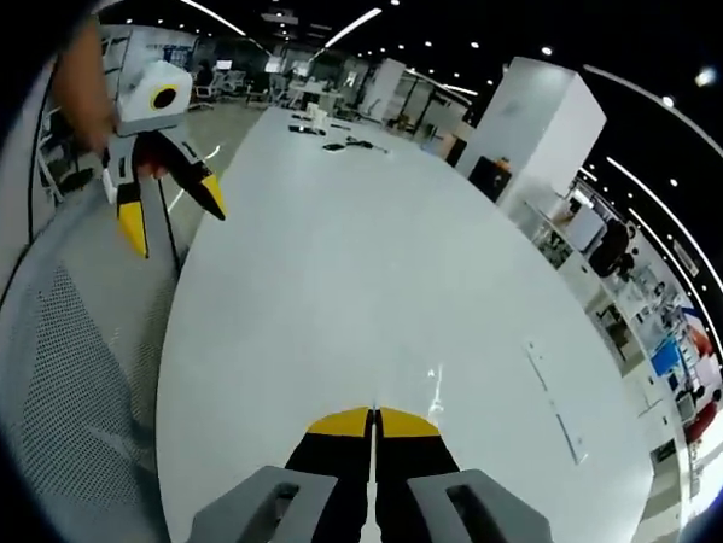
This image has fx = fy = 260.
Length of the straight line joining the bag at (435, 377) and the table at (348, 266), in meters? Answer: ~0.213 meters
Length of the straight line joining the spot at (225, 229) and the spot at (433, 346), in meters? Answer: ~0.369 meters
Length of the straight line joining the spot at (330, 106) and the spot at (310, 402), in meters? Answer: ~5.693 meters
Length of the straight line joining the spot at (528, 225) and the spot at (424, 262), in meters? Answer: ~3.086 meters
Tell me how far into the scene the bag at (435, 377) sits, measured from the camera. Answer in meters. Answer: ~0.303 meters
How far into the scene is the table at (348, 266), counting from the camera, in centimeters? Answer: ~40.5 centimeters
